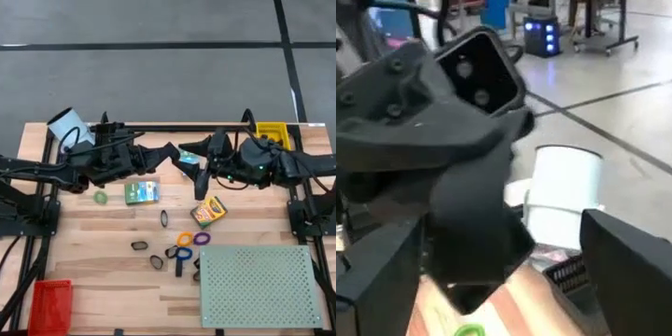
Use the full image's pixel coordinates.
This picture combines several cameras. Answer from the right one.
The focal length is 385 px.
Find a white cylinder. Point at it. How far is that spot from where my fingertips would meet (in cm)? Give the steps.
Where the fingertips would meet: at (503, 223), depth: about 10.9 cm
White cylinder: at (565, 194), depth: about 57.2 cm
Ahead = object depth - fingertip depth = 57.2 - 10.9 = 46.3 cm
Right of the fingertips: about 13.6 cm
Down from the fingertips: about 3.6 cm
Total distance = sqrt(ahead^2 + right^2 + down^2) = sqrt(46.3^2 + 13.6^2 + 3.6^2) = 48.4 cm
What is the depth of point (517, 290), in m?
0.602
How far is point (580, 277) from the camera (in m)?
0.577
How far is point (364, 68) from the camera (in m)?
0.157
